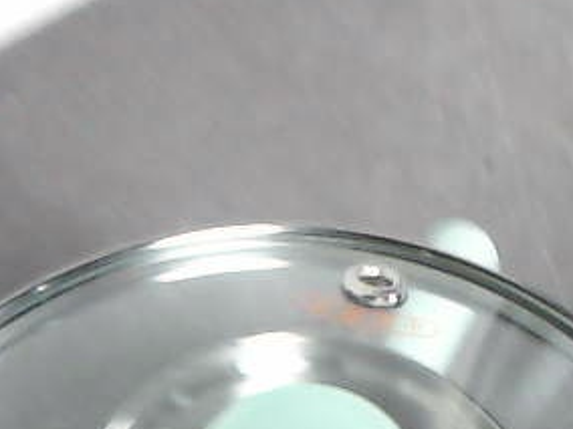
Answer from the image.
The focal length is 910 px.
Prompt: Find the depth of the surface at (243, 7).
Response: ~0.658 m

Prompt: How far away from the viewer does the surface at (97, 268) sit?
Response: ~0.182 m

Prompt: For this image, determine the depth of the surface at (515, 45).
Response: ~0.647 m

Prompt: How far is the surface at (77, 55) located from the surface at (101, 383)?
Response: ~0.477 m

Prompt: How far from the camera would you say the surface at (289, 417) is?
Response: ~0.114 m

Prompt: I'm wondering how far the surface at (97, 268) is from the surface at (289, 75).
Response: ~0.451 m

Prompt: the depth at the surface at (101, 383)?
Response: ~0.175 m

